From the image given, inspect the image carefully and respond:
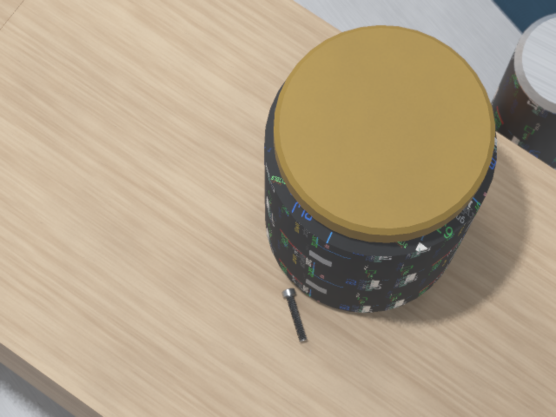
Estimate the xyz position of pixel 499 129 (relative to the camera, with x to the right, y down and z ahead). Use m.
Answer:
(0.144, -0.052, 0.917)

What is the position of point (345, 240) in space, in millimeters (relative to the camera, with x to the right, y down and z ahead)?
(25, 12, 522)

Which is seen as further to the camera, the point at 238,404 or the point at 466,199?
the point at 238,404

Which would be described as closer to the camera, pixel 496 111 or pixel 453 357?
pixel 453 357

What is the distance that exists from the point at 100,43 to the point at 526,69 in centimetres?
28.9

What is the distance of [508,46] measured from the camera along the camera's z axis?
0.973 metres

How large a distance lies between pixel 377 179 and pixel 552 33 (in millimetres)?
370

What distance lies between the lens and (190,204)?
0.644 m

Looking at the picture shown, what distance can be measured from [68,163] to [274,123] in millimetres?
163

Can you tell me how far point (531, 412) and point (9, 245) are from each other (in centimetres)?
24.5

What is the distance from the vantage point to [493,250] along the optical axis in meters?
0.639

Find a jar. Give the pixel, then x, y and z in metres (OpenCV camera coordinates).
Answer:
[375, 166], at (0.036, -0.015, 0.512)

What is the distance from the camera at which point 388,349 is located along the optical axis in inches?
24.67

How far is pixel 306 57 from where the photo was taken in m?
0.524

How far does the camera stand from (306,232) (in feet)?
1.738

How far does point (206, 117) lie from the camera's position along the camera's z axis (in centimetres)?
65.6

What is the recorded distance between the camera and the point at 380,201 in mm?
508

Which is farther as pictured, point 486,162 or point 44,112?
point 44,112
